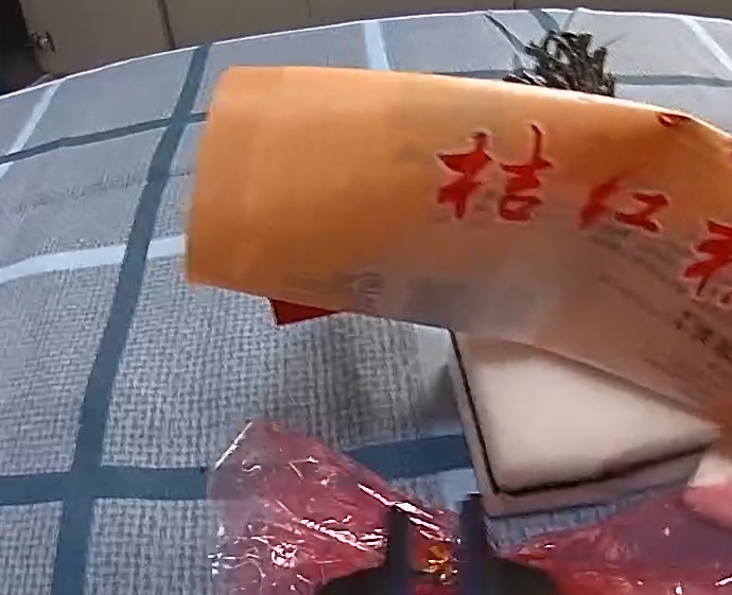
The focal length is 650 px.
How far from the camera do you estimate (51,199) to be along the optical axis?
282mm

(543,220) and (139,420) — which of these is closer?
(543,220)

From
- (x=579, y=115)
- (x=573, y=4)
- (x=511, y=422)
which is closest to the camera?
(x=579, y=115)

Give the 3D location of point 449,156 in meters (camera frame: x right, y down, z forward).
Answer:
(0.014, -0.024, 0.109)

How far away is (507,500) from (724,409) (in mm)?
54

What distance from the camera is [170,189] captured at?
0.27 m

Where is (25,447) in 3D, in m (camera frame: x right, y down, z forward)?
(-0.106, 0.044, 0.180)

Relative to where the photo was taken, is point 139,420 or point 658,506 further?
point 139,420

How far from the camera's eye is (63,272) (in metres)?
0.24

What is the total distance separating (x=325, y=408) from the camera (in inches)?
7.02

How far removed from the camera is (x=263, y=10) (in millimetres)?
1315

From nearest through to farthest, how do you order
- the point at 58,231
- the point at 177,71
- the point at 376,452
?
the point at 376,452, the point at 58,231, the point at 177,71

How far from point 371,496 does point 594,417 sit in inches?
2.10

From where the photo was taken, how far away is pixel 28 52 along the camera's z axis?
161.6cm

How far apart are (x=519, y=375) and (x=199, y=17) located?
146.6cm

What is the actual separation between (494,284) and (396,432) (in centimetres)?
5.8

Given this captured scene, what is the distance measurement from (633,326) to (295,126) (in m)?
0.08

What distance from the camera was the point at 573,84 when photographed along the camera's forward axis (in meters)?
0.23

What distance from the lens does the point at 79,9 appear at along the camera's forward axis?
1.46 m

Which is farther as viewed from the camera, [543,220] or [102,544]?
[102,544]

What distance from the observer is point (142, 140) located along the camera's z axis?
309 millimetres

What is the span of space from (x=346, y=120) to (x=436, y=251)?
0.03 metres

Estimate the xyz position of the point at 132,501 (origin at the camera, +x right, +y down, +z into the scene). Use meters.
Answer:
(-0.064, 0.053, 0.163)
